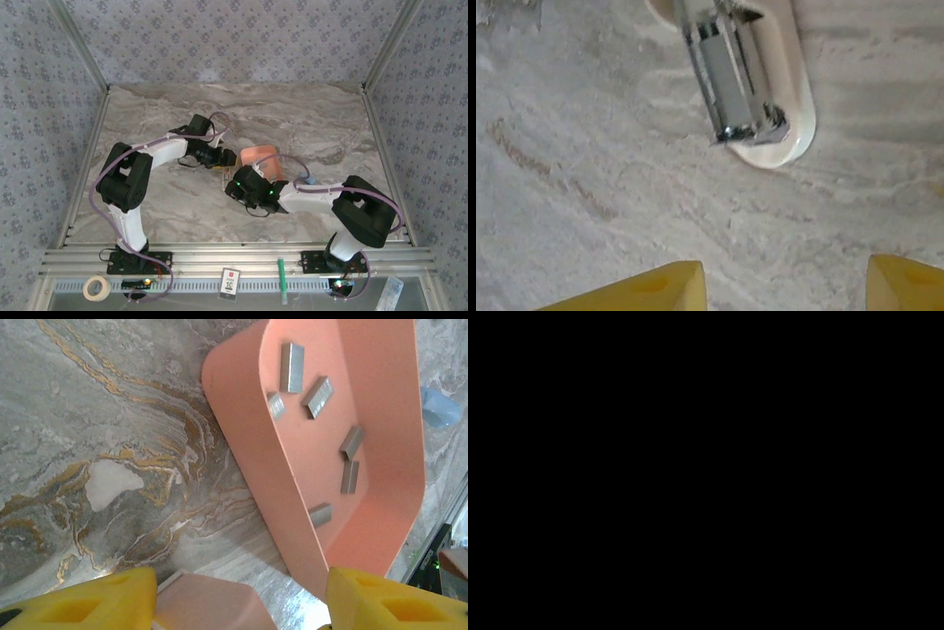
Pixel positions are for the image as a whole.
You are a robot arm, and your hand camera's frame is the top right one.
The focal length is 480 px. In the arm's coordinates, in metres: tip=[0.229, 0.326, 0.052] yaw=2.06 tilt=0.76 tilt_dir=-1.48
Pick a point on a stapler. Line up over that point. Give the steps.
Stapler: pixel (743, 52)
Going straight down, the gripper lands at: (878, 223)
Gap right in the image ~ -0.027 m
Gap up in the image ~ 0.043 m
Image right, in the arm's axes = (cos(yaw), sin(yaw)) = (cos(2.06), sin(2.06)) = (-0.470, 0.883)
Image up, in the arm's axes = (-sin(yaw), cos(yaw)) = (-0.883, -0.470)
Move = gap right * image right + gap up * image up = -0.027 * (-0.470, 0.883) + 0.043 * (-0.883, -0.470) = (-0.025, -0.044) m
New position = tip + move = (0.229, 0.326) + (-0.025, -0.044) = (0.204, 0.282) m
Length of the move = sqrt((-0.025)**2 + (-0.044)**2) = 0.051 m
Lined up already (within 0.02 m)? 0.051 >= 0.02, so no
